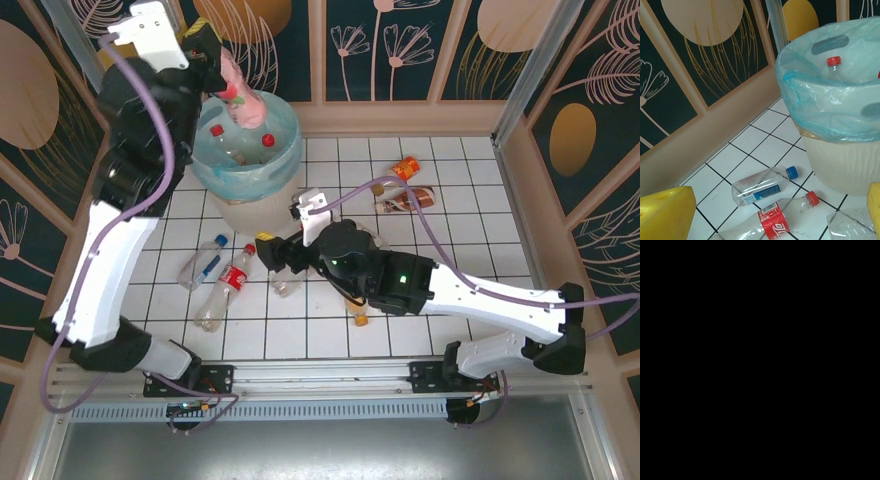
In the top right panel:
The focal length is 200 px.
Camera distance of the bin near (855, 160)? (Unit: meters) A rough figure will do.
Close to 0.32 m.

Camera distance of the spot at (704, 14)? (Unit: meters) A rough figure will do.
Close to 0.59 m.

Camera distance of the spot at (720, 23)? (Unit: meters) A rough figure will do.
Close to 0.63 m.

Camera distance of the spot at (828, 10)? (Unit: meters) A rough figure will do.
Close to 0.61 m.

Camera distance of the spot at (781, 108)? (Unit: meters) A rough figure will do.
Close to 0.74 m.

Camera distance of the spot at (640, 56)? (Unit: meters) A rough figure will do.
Close to 0.52 m.

